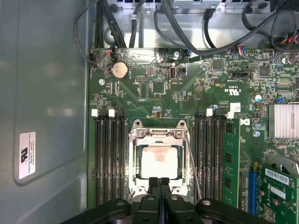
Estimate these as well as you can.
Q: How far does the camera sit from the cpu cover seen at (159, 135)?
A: ~22.8 cm
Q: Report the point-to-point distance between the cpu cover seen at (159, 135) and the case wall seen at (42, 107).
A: ~13.1 cm
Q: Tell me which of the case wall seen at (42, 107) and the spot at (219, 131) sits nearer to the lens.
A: The case wall seen at (42, 107)
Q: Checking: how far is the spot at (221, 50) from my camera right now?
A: ~22.5 cm
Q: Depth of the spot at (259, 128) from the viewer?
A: ~22.9 cm
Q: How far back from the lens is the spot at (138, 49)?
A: ~23.7 cm
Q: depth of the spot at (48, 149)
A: ~15.3 cm
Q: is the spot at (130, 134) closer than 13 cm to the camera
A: No
